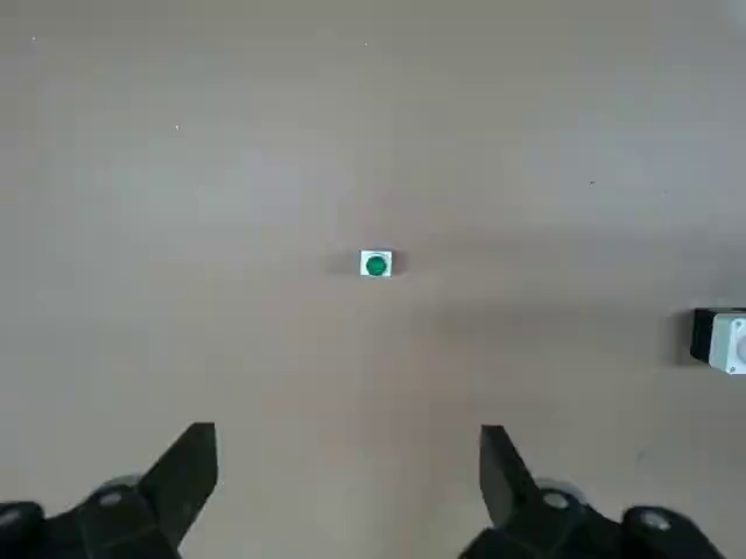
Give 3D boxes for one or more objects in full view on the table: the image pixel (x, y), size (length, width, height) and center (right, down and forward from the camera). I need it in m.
white cube with green button: [373, 263], [0.035, 0.028, 0.075], [0.005, -0.022, 0.560] m

